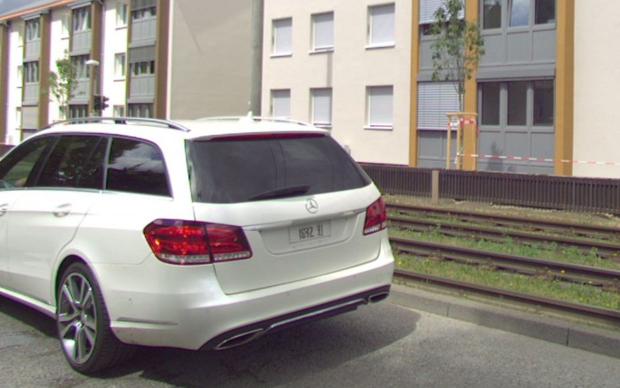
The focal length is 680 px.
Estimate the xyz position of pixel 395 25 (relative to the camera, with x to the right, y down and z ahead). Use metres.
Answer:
(2.75, -5.27, 21.49)

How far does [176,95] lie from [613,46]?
2171 cm

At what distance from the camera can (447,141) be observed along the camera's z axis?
1957 cm

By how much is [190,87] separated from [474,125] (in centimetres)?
1972

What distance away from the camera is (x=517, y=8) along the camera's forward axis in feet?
62.6

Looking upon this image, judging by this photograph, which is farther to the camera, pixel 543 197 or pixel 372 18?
pixel 372 18

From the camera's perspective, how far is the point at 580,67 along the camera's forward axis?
16.5 meters

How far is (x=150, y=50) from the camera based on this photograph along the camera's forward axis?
1296 inches

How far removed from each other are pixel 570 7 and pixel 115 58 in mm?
26438

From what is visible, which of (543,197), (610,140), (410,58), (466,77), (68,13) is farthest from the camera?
(68,13)

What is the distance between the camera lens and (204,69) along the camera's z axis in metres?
33.4

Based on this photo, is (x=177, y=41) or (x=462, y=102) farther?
(x=177, y=41)

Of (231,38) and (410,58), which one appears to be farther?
(231,38)

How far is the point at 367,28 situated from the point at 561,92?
8024 mm

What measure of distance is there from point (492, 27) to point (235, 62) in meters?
18.0

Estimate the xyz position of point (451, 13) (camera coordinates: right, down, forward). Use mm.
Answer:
(3534, -4376, 16410)

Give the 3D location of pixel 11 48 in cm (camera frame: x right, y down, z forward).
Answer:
(-1966, -956, 4815)

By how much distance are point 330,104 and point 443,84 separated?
229 inches

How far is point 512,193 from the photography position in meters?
12.1

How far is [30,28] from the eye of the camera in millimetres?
44879

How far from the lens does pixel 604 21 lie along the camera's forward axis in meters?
15.9

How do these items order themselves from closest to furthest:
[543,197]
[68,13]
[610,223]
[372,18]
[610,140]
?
[610,223]
[543,197]
[610,140]
[372,18]
[68,13]

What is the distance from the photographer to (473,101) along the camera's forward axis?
18.6m
